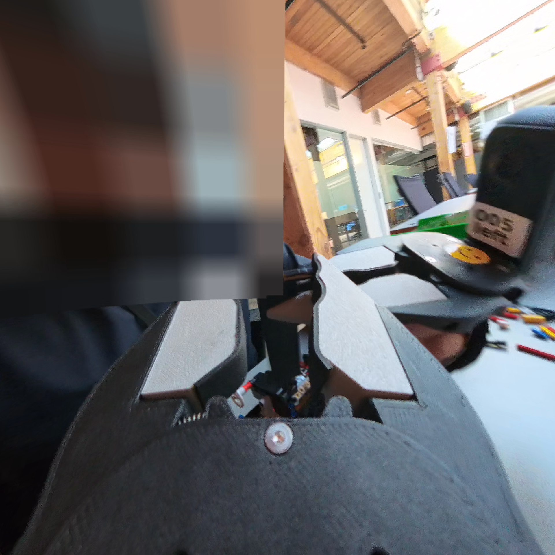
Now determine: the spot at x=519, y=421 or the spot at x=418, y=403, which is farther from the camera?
the spot at x=519, y=421
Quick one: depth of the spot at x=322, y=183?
about 4.021 m
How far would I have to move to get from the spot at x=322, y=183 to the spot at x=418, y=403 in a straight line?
about 4.356 m
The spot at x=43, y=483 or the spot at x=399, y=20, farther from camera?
the spot at x=399, y=20
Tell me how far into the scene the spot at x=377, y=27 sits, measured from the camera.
about 3.497 m
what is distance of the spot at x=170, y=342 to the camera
about 0.076 m
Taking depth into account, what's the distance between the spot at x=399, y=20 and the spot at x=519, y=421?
about 4.899 m
